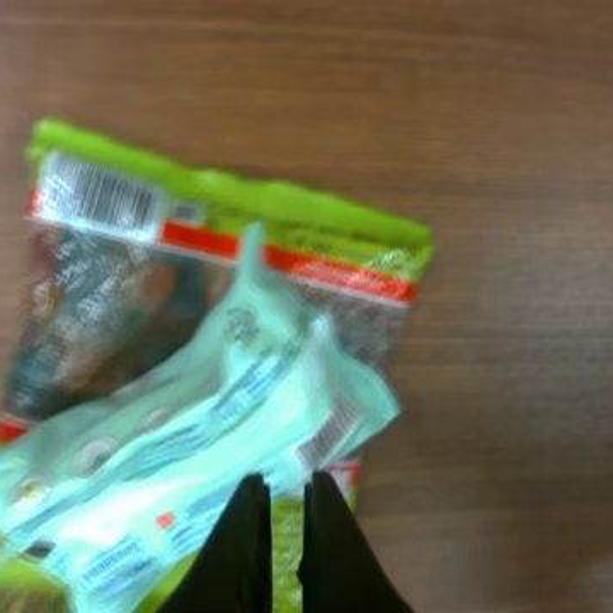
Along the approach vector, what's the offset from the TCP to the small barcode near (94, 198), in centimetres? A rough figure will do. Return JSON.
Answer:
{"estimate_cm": 12}
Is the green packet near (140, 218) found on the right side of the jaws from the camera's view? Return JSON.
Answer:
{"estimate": false}
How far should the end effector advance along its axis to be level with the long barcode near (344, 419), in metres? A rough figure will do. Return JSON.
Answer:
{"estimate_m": 0.06}
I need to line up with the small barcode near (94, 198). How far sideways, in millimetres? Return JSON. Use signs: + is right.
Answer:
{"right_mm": -68}
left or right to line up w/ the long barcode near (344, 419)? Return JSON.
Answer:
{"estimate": "right"}
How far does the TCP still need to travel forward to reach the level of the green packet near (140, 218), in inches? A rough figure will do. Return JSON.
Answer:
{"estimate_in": 5}
